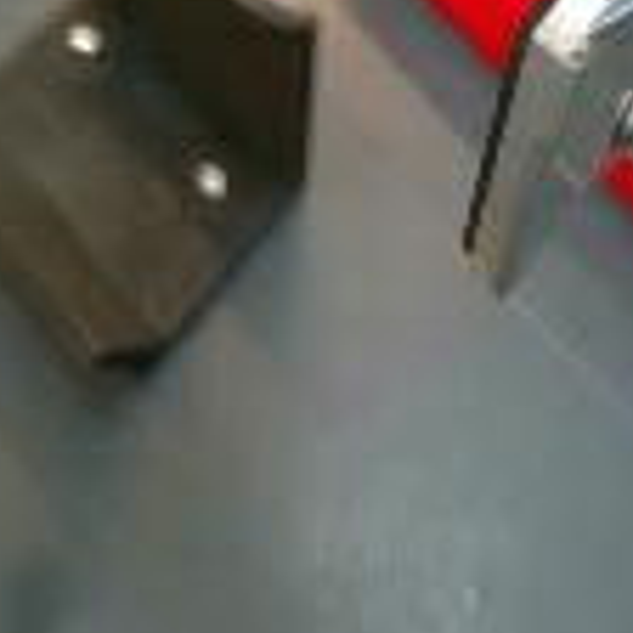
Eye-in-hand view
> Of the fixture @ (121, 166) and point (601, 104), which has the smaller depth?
Point (601, 104).
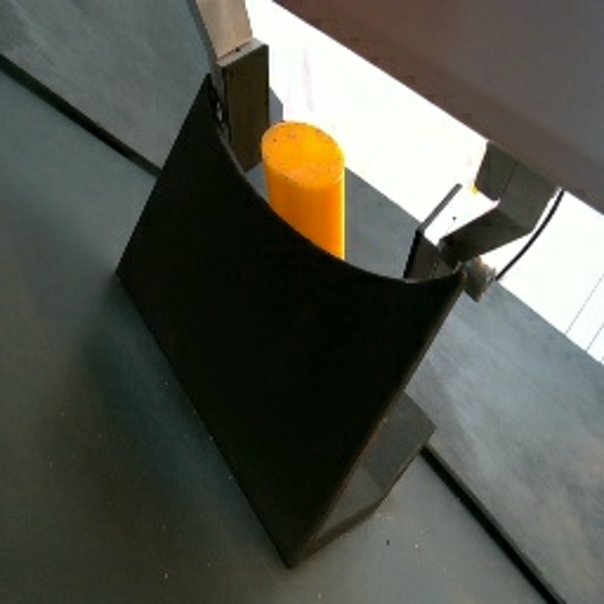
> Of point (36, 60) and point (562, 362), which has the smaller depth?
Point (36, 60).
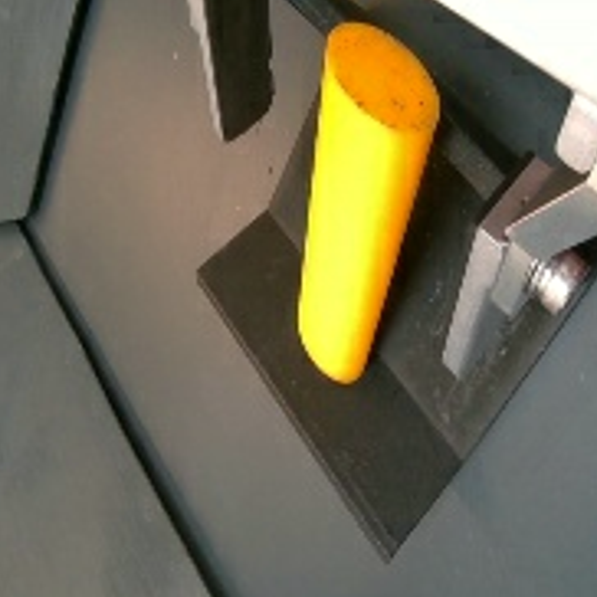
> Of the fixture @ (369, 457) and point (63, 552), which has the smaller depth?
The fixture @ (369, 457).
